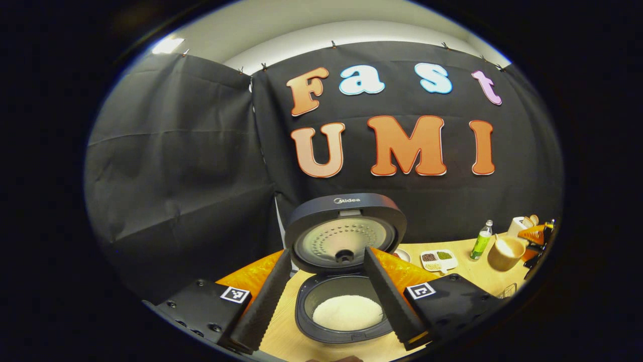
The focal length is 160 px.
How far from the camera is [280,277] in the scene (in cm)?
10.5

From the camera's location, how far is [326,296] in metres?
0.330

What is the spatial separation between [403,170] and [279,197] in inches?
32.32

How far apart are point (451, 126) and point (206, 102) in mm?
1246

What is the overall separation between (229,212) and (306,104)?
31.09 inches

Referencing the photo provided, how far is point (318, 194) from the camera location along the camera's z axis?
0.896 m

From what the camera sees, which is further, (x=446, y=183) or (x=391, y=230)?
(x=446, y=183)

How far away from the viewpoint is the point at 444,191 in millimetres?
588

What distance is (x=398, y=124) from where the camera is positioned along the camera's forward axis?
615 mm

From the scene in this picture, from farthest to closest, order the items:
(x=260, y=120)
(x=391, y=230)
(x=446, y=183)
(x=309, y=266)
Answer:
(x=260, y=120), (x=446, y=183), (x=309, y=266), (x=391, y=230)

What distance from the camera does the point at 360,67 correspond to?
0.625m

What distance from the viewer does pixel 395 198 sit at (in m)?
0.679

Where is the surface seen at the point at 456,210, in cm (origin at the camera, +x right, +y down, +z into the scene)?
(66.5, 16.0, 57.8)

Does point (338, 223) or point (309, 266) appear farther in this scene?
point (309, 266)

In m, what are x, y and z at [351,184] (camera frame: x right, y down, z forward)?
(0.143, 0.015, 0.763)

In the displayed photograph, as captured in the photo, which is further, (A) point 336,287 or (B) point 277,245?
(B) point 277,245

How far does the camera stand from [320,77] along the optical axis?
748 millimetres

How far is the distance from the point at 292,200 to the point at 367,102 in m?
0.825

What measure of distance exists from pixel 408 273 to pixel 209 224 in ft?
2.484

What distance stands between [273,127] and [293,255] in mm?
939

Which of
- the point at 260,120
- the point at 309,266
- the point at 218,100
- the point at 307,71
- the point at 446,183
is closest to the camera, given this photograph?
the point at 309,266

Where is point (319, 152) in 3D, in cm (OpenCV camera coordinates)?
(-1.4, -18.0, 83.9)

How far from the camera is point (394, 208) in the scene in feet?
0.713
